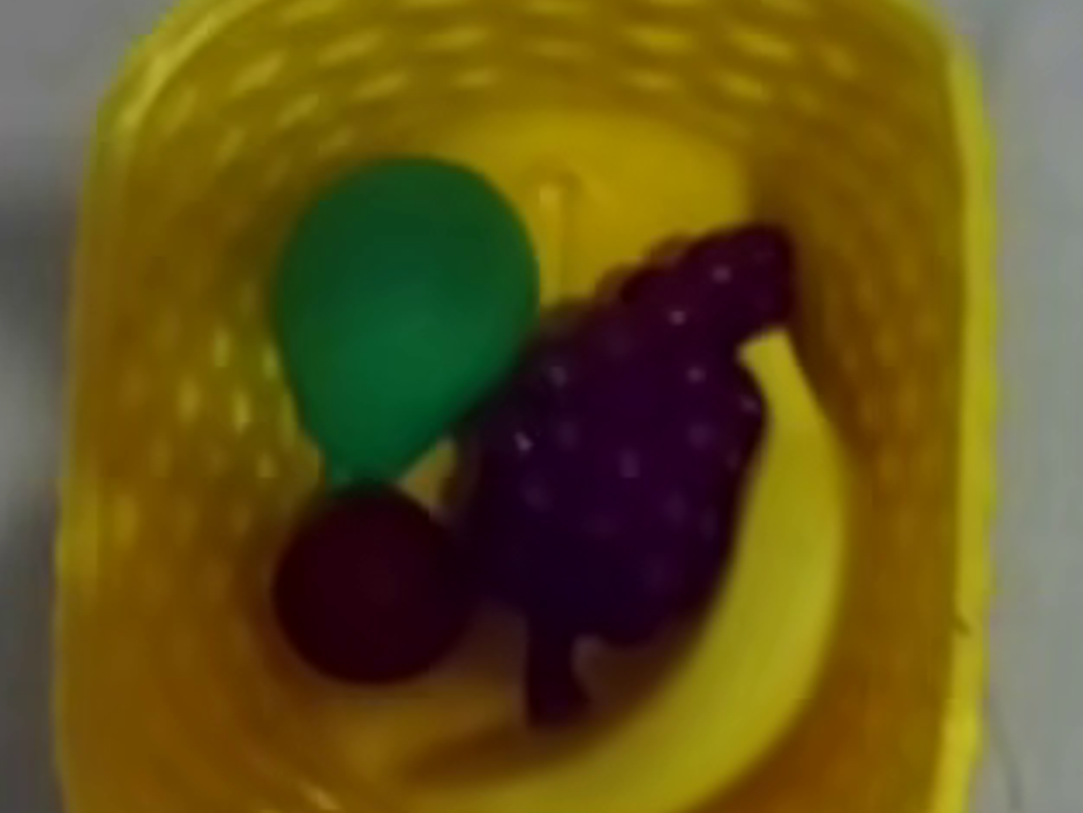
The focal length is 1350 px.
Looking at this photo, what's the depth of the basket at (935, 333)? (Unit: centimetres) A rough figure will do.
Approx. 27 centimetres
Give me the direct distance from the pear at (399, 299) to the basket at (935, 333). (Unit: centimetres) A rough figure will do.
Approx. 12 centimetres
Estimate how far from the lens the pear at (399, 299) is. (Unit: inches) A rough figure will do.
Approx. 12 inches
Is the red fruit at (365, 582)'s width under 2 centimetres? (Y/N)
N
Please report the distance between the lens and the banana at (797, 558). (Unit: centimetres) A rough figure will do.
Approx. 32 centimetres
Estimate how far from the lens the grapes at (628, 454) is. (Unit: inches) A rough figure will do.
Approx. 12 inches
